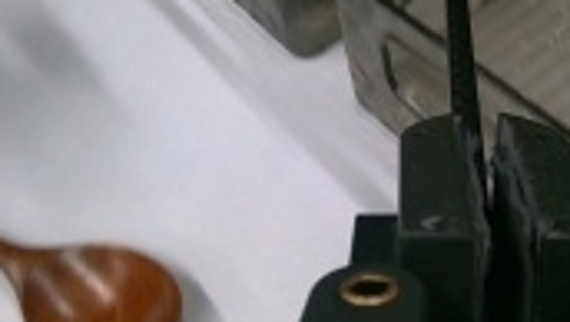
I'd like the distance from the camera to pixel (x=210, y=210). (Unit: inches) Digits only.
11.3
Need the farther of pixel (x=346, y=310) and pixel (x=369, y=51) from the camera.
pixel (x=369, y=51)
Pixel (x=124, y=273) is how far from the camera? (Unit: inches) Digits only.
10.2
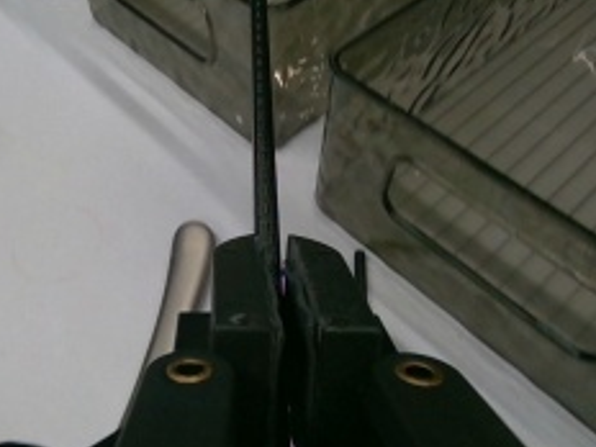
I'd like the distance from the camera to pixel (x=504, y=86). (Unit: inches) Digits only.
11.6
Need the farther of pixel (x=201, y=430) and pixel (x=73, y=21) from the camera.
pixel (x=73, y=21)
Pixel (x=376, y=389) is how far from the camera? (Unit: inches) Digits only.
2.7
